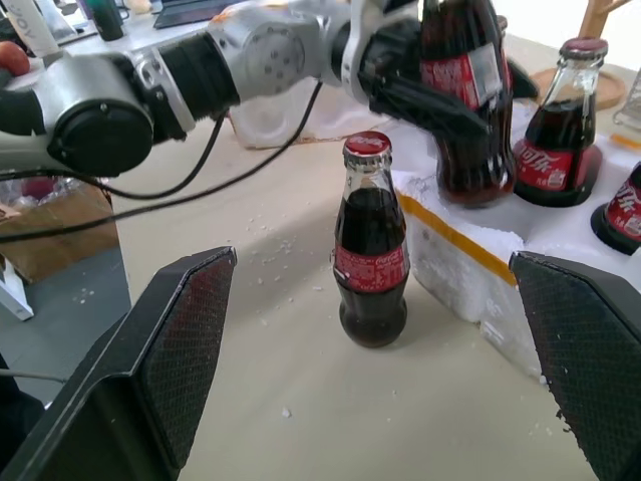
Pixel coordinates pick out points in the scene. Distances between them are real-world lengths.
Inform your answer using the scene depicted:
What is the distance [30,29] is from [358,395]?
1302mm

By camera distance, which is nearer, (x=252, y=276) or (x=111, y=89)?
(x=111, y=89)

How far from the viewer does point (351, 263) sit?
268 mm

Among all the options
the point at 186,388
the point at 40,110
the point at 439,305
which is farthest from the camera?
the point at 439,305

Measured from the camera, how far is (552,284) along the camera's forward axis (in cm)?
8.5

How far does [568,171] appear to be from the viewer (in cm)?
29.8

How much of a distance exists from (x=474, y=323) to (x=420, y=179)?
12.9 centimetres

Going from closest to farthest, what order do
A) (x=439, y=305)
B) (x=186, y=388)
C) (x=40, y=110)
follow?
(x=186, y=388)
(x=40, y=110)
(x=439, y=305)

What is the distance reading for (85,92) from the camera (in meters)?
0.239

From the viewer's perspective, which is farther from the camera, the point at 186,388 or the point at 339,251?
the point at 339,251

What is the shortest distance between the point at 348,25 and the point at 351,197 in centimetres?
13.1

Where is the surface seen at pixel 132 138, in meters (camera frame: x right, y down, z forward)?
(-0.124, -0.068, 0.257)

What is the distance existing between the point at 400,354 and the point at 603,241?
0.552 ft

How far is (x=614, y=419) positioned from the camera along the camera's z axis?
6.7 cm

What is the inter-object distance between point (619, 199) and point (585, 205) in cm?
3.9

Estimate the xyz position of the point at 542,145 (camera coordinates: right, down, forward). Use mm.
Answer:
(166, -71, 295)

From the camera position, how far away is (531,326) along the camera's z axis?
0.094 metres

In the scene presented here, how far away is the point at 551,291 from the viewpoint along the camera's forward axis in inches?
3.37

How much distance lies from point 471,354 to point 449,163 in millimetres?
153

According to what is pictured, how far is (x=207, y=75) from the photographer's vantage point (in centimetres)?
27.8

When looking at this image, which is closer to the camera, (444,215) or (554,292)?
(554,292)

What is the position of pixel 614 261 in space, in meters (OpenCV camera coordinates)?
(0.198, 0.014, 0.266)

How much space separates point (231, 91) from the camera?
0.290m
